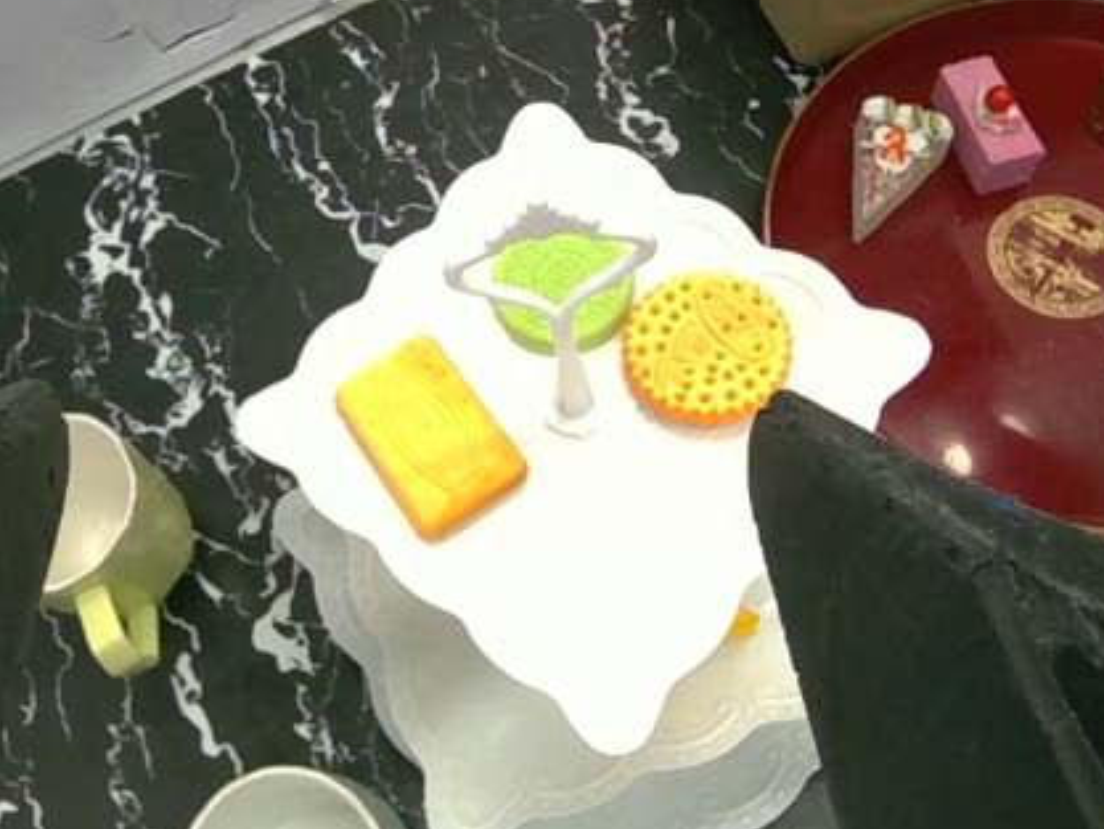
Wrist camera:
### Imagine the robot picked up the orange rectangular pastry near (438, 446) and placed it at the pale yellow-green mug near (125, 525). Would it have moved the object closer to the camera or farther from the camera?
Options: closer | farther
farther

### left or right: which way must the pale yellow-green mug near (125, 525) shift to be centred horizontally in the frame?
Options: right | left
right

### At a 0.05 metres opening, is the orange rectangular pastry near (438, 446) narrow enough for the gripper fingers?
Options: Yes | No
Yes

